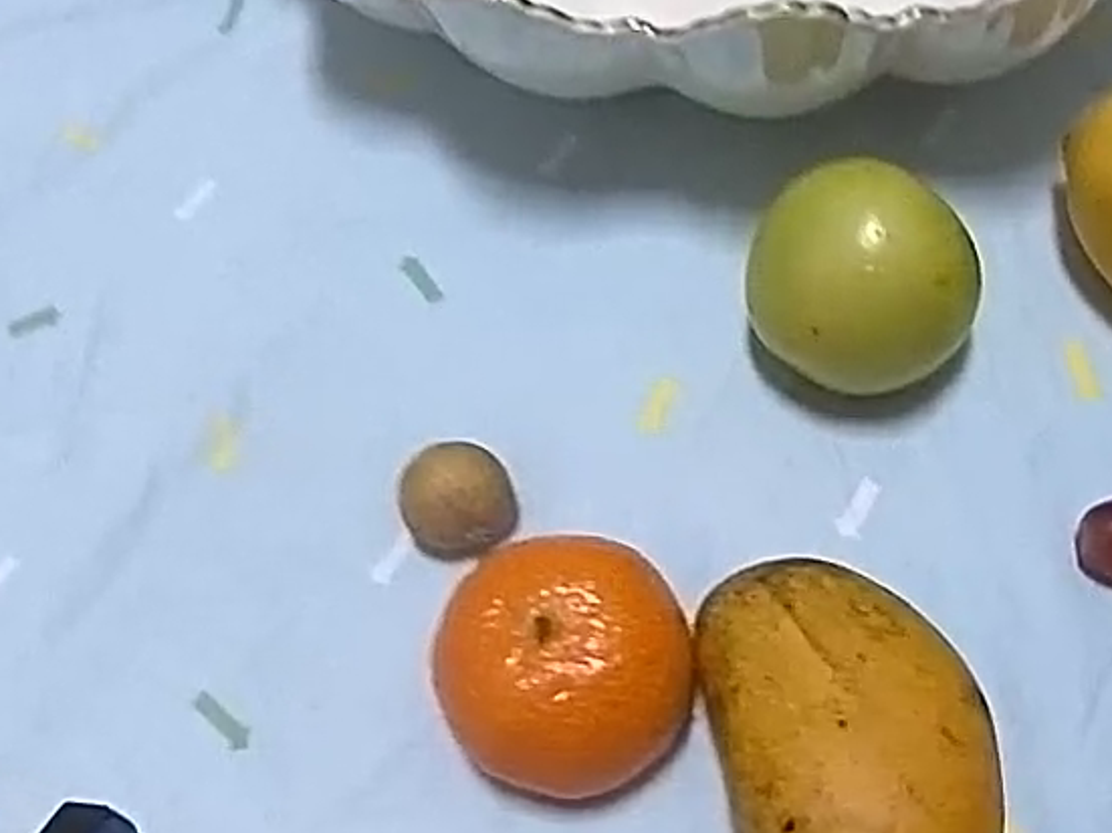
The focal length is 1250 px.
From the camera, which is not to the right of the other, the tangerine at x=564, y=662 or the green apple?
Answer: The tangerine.
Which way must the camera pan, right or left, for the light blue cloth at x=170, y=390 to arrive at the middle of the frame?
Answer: Left.
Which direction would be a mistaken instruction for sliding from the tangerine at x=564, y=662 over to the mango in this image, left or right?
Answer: Left.
